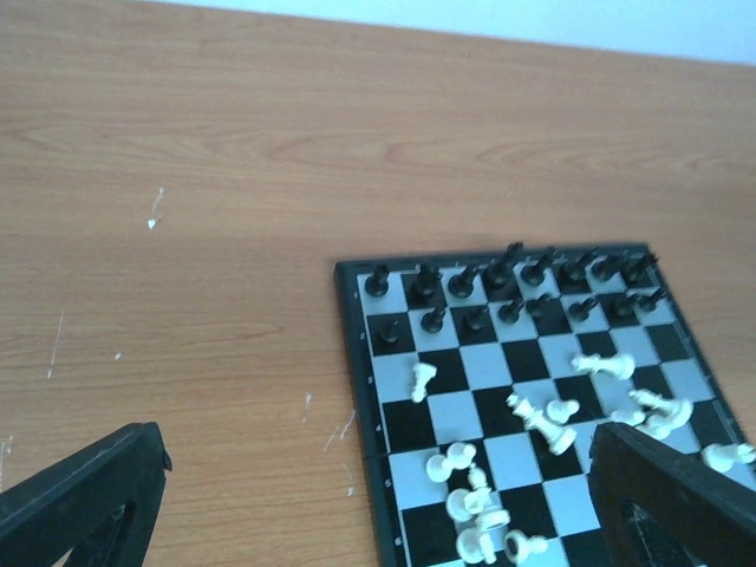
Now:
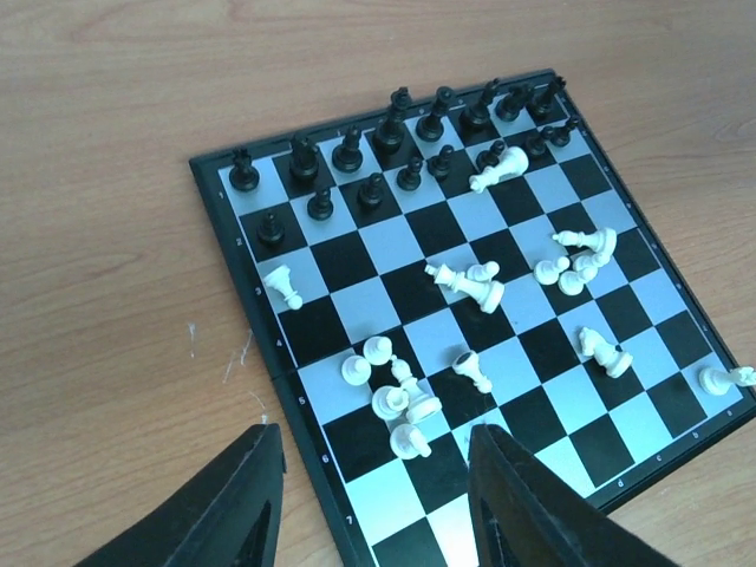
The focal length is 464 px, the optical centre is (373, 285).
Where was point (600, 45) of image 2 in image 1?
[693, 229]
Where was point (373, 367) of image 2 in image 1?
[453, 470]
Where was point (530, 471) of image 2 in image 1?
on the gripper
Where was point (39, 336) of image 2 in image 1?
[194, 374]
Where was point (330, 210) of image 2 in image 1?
[440, 326]
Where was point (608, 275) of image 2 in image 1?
[681, 438]
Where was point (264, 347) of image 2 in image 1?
[364, 429]
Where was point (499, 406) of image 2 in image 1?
[559, 537]
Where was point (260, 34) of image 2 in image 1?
[406, 174]
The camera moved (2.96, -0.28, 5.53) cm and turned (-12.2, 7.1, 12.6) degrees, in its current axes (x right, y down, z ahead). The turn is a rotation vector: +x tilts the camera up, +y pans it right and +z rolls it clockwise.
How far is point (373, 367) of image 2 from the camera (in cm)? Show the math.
Same point in image 1: (453, 470)
Lens distortion: small
Corrected for the turn = (453, 470) rotated by (12.2, -7.1, -12.6) degrees = (417, 348)
Disparity in x = 417 − 373 = 44 px
Pixels from centre = 417 − 373 = 44 px
Depth = (focal length × move right − pixels from centre × move ahead) / disparity = (464 × 2.96 − 44 × 5.53) / 44 = (1373.44 − 243.32) / 44 = 1130.12 / 44 = 25.7 cm
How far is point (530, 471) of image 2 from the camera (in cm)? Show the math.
Same point in image 1: it moves with the camera, so can't triangulate
Estimated depth ≈ 7.0 cm
